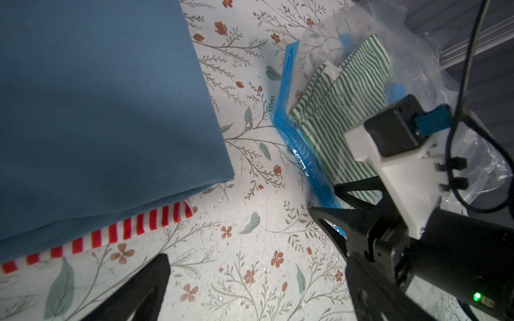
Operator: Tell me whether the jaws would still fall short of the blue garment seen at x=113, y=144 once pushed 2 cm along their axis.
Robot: Yes.
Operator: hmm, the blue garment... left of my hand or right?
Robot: Left.
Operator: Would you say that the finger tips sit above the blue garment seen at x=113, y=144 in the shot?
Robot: No.
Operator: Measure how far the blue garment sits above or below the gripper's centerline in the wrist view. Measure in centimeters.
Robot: Up 4.6 cm.
